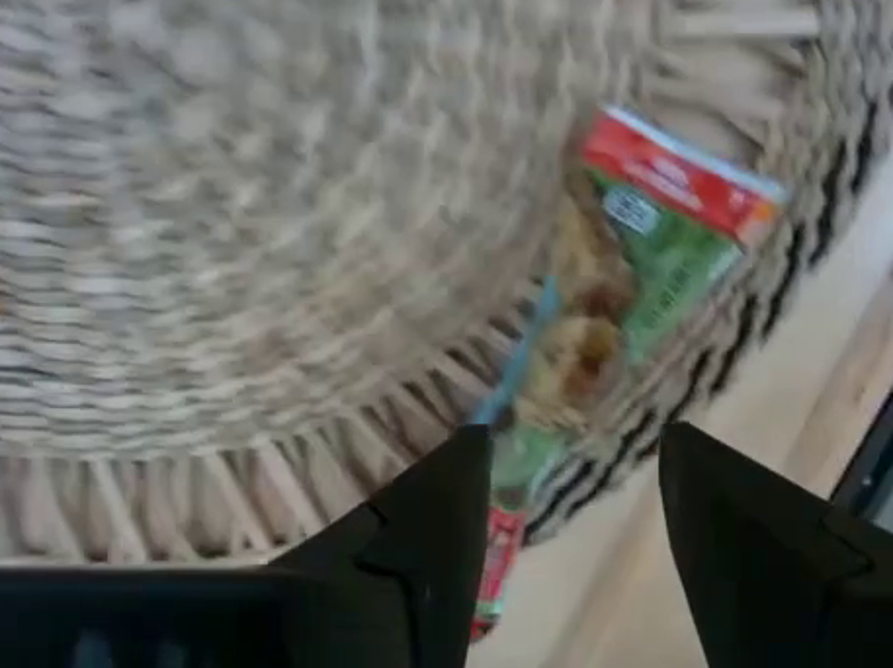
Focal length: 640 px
Your fingertips get to the reddish-green multicoloured granola bar at (645, 260) if you move the hand 1.9 cm right, 2.3 cm up and 5.3 cm forward.
